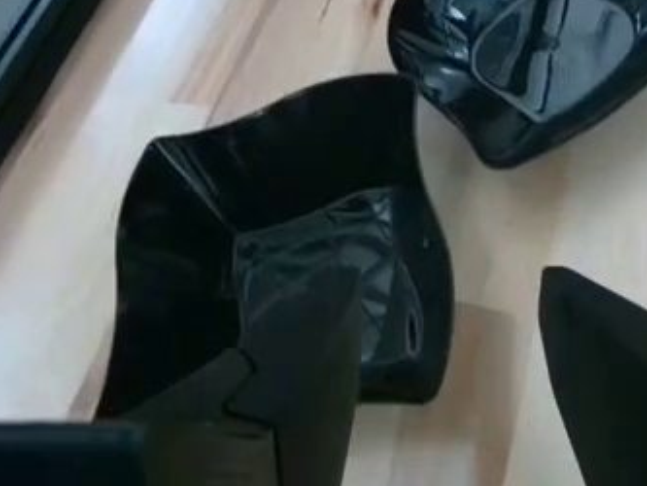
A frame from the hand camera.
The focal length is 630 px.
what's the forward distance to the angular black plate at pixel (280, 255) from the fingertips along the approach axis
a) 72 mm
b) 43 mm
c) 121 mm
Answer:
a
Tell me the sideways offset of the angular black plate at pixel (280, 255) relative to the end effector.
a) left 45 mm
b) right 45 mm
Answer:
a
Which way is the rounded plate at pixel (560, 8) from the gripper, left or right?
a) left
b) right
Answer:
b
How far above or below the gripper's pointing line is the rounded plate at pixel (560, 8) in the wrist camera image?
a) down 43 mm
b) up 43 mm
Answer:
b
How much further along its pointing direction must the tool tip go to reach the level of the rounded plate at pixel (560, 8)?
a) 82 mm
b) 139 mm
Answer:
a
